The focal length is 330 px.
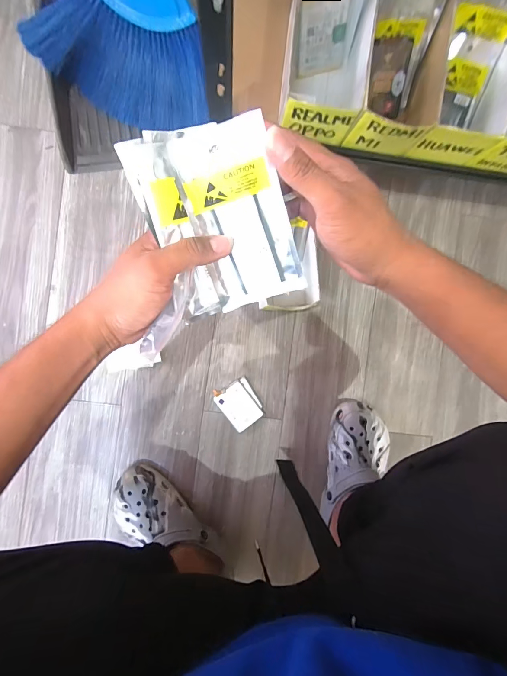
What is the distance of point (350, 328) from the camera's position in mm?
651

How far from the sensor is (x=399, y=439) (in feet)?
2.166

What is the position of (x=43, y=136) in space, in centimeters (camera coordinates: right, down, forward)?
(-37.7, -36.0, 59.2)

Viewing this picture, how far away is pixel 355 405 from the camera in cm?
60.9

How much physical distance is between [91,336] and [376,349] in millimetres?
539

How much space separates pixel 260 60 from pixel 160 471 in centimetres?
68.7

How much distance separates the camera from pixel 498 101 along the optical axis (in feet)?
1.376

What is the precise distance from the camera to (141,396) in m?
0.622

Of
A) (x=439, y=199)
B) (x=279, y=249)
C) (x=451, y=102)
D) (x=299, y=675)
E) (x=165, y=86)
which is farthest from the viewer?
(x=439, y=199)

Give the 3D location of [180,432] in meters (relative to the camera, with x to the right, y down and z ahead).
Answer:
(-0.138, 0.179, 0.627)

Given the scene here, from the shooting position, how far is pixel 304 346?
0.644 m

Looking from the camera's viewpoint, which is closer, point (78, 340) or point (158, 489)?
point (78, 340)

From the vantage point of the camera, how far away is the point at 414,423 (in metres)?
0.662

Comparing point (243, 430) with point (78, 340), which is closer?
point (78, 340)

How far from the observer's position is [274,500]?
0.642 m

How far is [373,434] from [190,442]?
34.2 cm

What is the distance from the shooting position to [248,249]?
11.07 inches

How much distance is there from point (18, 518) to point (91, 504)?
13.0 centimetres

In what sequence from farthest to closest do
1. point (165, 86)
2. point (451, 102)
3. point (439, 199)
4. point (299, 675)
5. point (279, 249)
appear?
point (439, 199) → point (165, 86) → point (451, 102) → point (279, 249) → point (299, 675)

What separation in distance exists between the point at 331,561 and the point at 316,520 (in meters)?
0.060

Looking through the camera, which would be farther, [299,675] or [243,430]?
[243,430]

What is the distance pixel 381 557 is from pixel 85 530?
543mm

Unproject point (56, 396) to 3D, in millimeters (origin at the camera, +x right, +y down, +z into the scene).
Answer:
(-152, 45, 255)
